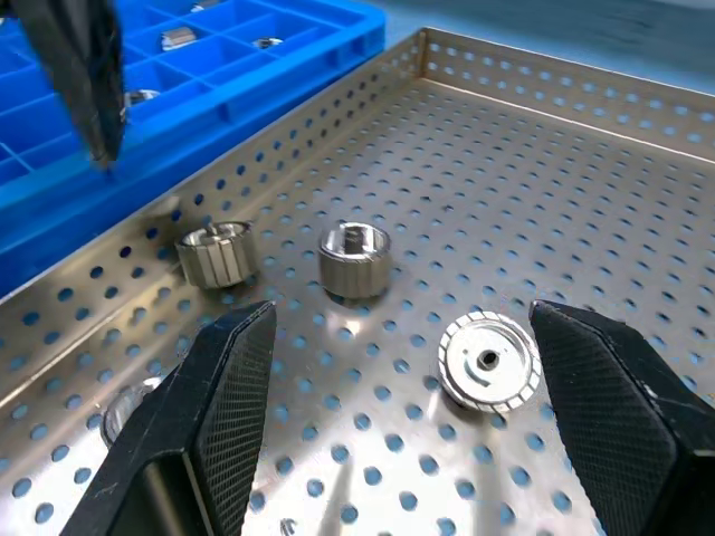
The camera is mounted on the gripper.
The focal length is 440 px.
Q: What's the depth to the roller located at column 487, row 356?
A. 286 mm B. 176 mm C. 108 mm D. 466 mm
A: B
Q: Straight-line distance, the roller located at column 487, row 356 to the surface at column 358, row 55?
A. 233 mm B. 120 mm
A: A
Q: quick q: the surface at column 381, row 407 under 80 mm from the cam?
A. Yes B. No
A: B
